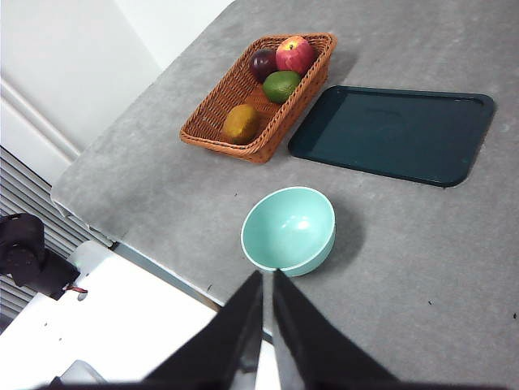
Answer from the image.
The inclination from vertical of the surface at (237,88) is 16 deg.
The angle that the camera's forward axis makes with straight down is 45 deg.
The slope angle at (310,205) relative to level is 63 deg.
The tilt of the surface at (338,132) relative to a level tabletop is 0 deg.
